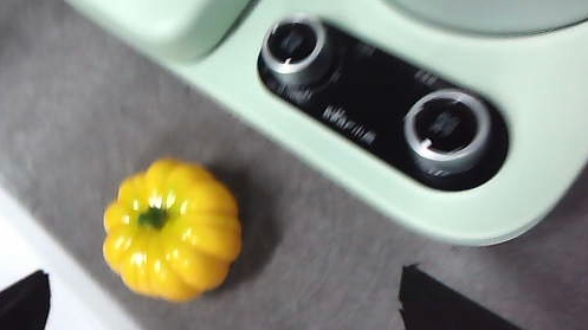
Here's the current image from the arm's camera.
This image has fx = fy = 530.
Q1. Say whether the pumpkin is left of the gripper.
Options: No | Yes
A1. Yes

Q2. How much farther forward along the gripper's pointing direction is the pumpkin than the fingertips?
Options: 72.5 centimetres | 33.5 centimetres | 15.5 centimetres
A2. 15.5 centimetres

